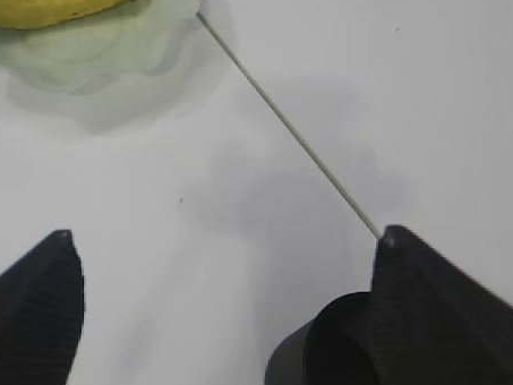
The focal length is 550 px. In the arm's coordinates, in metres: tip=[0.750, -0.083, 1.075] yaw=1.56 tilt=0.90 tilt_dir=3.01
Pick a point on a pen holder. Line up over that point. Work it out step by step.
Pen holder: at (319, 369)
Spot straight below the gripper: (153, 353)
Gap right in the picture ≈ 0.110 m
Gap up in the picture ≈ -0.012 m
Picture right, in the arm's axes = (cos(yaw), sin(yaw)) = (cos(1.56), sin(1.56)) = (0.011, 1.000)
Picture up, in the arm's axes = (-sin(yaw), cos(yaw)) = (-1.000, 0.011)
Move = gap right × picture right + gap up × picture up = 0.110 × (0.011, 1.000) + (-0.012) × (-1.000, 0.011) = (0.013, 0.110) m
New position = tip + move = (0.750, -0.083) + (0.013, 0.110) = (0.763, 0.027) m
Length of the move = √(0.013² + 0.110²) = 0.111 m
Lined up to begin with (within 0.02 m)? 0.111 ≥ 0.02, so no
